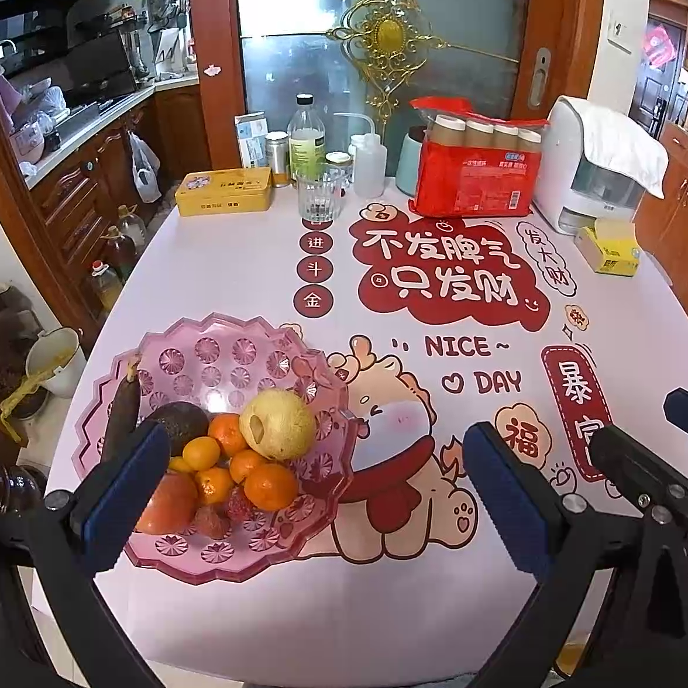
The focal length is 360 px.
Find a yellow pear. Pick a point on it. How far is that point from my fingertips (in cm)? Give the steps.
Where the fingertips would meet: at (311, 418), depth: about 13.1 cm
Yellow pear: at (277, 422), depth: about 29.6 cm
Ahead = object depth - fingertip depth = 29.6 - 13.1 = 16.5 cm
Right of the fingertips: about -2.9 cm
Down from the fingertips: about 4.8 cm
Distance = sqrt(ahead^2 + right^2 + down^2) = sqrt(16.5^2 + (-2.9)^2 + 4.8^2) = 17.4 cm
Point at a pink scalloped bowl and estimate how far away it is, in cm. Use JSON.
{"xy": [215, 361], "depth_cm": 39.7}
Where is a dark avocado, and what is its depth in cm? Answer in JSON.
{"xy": [185, 422], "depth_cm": 33.1}
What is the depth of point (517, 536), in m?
0.068
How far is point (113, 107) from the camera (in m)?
1.418
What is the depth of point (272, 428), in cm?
29.5
